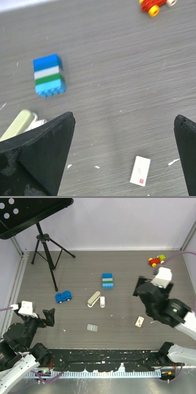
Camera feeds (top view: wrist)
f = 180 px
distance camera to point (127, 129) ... 40.9 cm
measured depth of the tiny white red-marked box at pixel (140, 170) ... 35.8 cm
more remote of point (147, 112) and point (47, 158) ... point (147, 112)
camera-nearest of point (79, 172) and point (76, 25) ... point (79, 172)
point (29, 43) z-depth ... 56.1 cm
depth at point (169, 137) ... 38.0 cm
